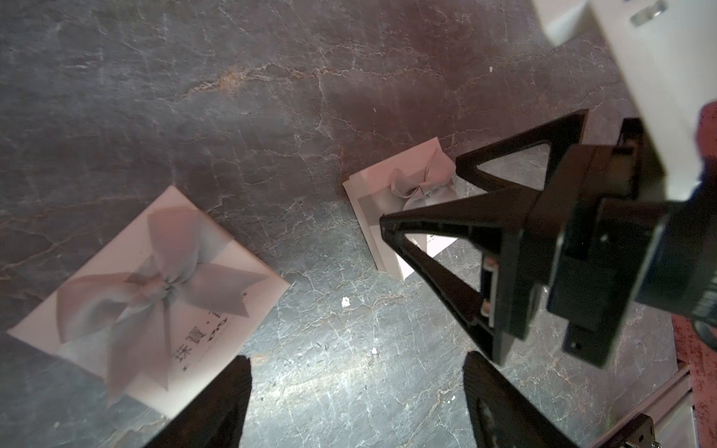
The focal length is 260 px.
(1) From the viewpoint of this shot, is the spot at pixel column 639, row 87 under 3.4 cm away? Answer in JSON.
Solution: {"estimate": false}
(2) Is the spot at pixel column 650, row 247 nearer the camera than the spot at pixel column 64, row 59, or is it the reverse? Answer in JSON.
Solution: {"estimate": "spot at pixel column 650, row 247"}
(3) distance from camera to the spot at pixel column 339, row 370 (cm)? No need to be exact. Answer in JSON.
Solution: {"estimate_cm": 19}
(4) Does the spot at pixel column 65, row 320 appear closer to the camera than the spot at pixel column 390, row 393 in this picture? Answer in JSON.
Solution: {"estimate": true}
(5) What's the distance from my viewpoint to the spot at pixel column 551, row 294 (cm)? No need to be exact. Answer in JSON.
Solution: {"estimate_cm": 10}
